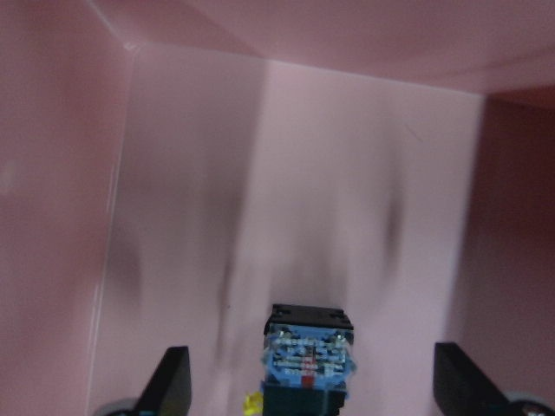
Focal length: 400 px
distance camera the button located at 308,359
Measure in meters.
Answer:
Estimated at 0.153 meters.
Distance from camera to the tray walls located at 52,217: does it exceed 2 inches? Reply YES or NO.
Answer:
YES.
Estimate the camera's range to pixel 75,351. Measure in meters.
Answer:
Approximately 0.172 meters.
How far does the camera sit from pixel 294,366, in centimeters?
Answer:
15.3 centimeters from the camera.
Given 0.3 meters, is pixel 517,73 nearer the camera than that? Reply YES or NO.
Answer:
YES.
